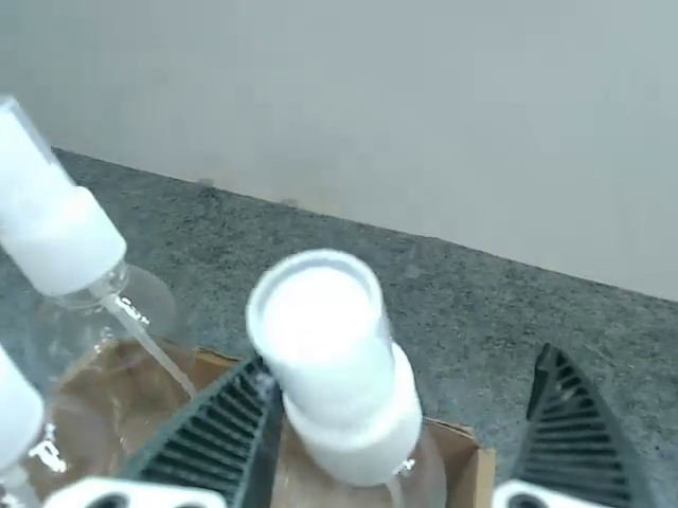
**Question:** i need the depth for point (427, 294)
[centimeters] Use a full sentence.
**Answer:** The estimated depth of point (427, 294) from the camera is 27.3 cm.

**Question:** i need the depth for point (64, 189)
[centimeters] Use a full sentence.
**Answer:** The estimated depth of point (64, 189) from the camera is 10.9 cm.

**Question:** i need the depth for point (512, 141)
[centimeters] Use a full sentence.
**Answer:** The estimated depth of point (512, 141) from the camera is 25.7 cm.

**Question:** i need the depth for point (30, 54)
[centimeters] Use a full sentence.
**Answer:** The estimated depth of point (30, 54) from the camera is 32.7 cm.

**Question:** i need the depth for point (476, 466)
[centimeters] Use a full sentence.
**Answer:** The estimated depth of point (476, 466) from the camera is 15.9 cm.

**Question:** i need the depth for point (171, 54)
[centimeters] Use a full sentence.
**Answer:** The estimated depth of point (171, 54) from the camera is 29.3 cm.

